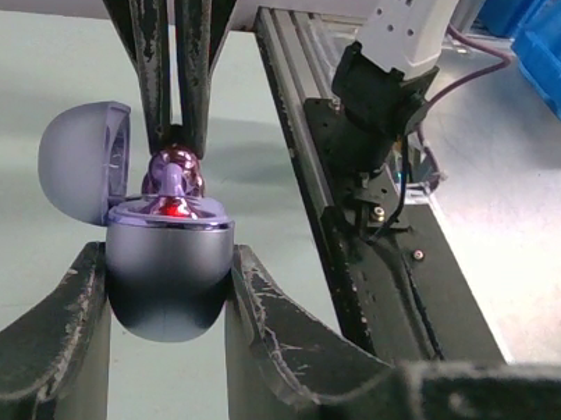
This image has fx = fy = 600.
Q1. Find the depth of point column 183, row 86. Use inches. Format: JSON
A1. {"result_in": 5.7}

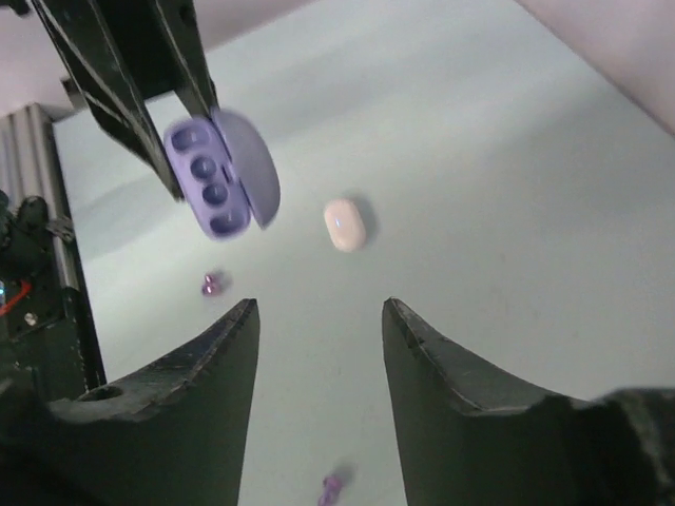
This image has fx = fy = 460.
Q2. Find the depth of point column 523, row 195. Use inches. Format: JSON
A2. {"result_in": 20.7}

